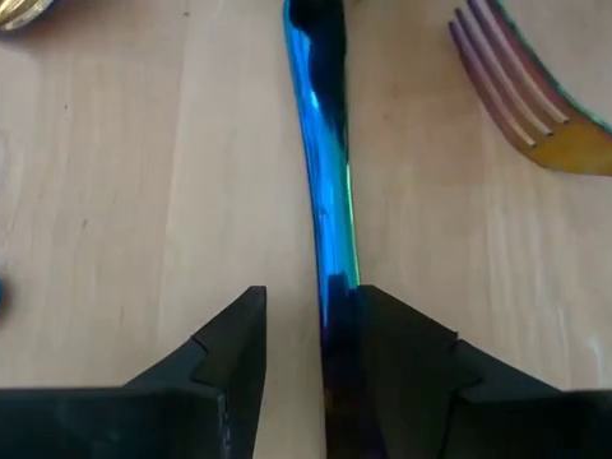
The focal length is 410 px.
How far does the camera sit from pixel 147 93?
127mm

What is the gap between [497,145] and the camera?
12.7 centimetres

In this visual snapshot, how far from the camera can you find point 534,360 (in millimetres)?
113

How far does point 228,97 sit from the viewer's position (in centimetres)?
12.8

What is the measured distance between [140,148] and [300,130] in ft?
0.161

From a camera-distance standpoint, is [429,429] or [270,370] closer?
[429,429]

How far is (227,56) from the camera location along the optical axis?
5.16 inches

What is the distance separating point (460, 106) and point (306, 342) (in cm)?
8.5

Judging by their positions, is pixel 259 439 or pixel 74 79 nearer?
pixel 259 439

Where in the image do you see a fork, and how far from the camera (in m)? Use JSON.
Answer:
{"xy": [545, 121], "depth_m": 0.113}

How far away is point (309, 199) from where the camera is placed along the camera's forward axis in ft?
0.398

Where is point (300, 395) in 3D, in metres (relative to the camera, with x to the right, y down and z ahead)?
(-0.002, 0.044, 0.109)

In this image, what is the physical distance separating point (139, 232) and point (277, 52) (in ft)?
0.233

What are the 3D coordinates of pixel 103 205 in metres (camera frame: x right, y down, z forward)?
(-0.060, -0.007, 0.119)

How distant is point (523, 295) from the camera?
0.384 ft

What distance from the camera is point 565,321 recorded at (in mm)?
116

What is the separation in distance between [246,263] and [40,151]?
7.4 centimetres
